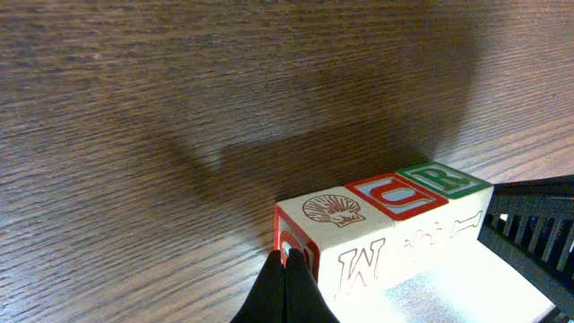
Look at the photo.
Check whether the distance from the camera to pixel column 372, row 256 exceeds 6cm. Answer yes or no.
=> Yes.
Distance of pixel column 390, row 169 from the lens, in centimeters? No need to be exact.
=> It's 13cm away.
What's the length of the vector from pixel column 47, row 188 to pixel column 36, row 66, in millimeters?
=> Approximately 29mm.
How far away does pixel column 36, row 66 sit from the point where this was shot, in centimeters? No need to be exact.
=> Estimated at 6cm.
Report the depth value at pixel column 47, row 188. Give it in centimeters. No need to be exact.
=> About 7cm from the camera.
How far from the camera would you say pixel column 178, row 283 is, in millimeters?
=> 100mm.
